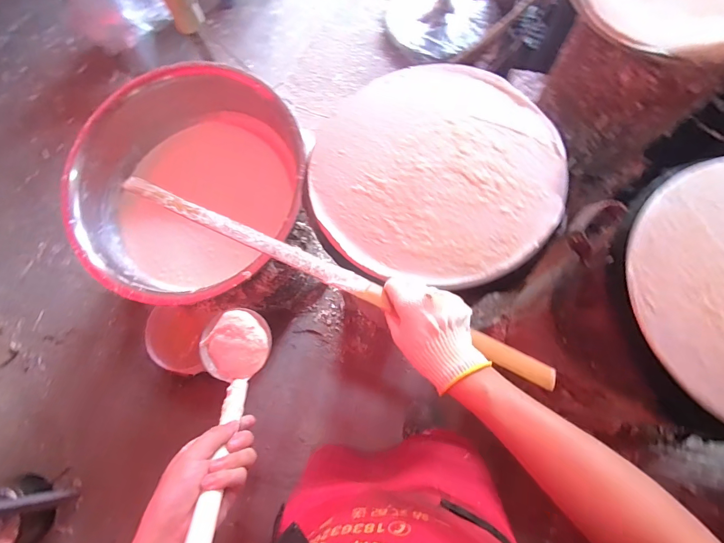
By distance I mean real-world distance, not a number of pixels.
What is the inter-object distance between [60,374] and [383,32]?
1.918 metres

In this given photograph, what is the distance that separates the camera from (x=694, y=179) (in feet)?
1.801

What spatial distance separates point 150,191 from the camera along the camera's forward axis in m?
0.451

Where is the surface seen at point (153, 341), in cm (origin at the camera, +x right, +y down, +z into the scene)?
(-63.4, 21.3, 107.4)

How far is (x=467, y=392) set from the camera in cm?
38.0

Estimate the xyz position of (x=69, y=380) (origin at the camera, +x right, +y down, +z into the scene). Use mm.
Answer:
(-1071, 400, 1271)

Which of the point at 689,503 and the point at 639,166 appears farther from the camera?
the point at 639,166

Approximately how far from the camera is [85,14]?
150.9cm

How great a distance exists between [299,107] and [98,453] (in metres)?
1.499

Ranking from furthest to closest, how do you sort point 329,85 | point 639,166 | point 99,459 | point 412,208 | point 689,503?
point 329,85, point 99,459, point 639,166, point 689,503, point 412,208

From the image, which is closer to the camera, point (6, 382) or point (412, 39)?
point (6, 382)

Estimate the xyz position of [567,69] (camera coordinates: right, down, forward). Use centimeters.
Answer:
(42.6, -42.3, 81.9)

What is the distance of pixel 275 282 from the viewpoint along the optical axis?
0.832 meters

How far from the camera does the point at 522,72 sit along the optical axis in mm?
1049

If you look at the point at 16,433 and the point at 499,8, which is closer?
the point at 16,433

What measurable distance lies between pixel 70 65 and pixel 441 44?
65.80 inches

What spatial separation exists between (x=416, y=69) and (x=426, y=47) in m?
1.148

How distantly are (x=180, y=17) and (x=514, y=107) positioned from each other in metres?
0.783

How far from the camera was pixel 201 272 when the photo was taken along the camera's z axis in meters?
0.802

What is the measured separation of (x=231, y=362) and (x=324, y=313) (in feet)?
2.820

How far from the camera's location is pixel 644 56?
25.41 inches

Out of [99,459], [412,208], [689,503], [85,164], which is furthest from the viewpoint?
[99,459]

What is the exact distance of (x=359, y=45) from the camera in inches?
66.17
